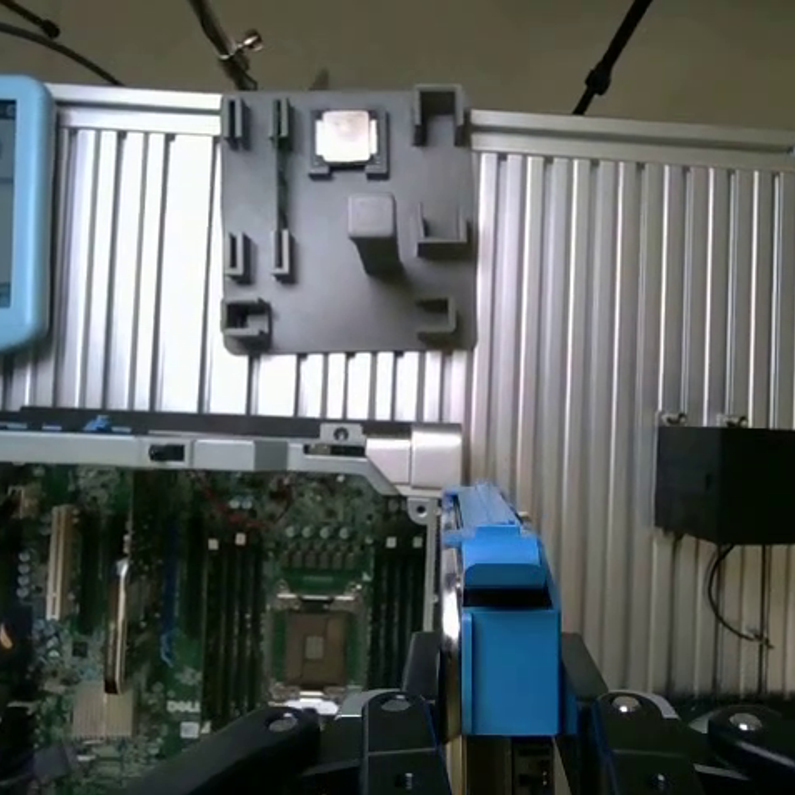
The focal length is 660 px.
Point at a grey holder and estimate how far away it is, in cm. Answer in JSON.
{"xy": [312, 220], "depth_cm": 53.9}
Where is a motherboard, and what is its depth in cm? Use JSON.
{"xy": [190, 599], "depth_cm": 51.2}
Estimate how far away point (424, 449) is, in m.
0.375
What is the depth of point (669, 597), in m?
0.553
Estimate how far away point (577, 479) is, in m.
0.552
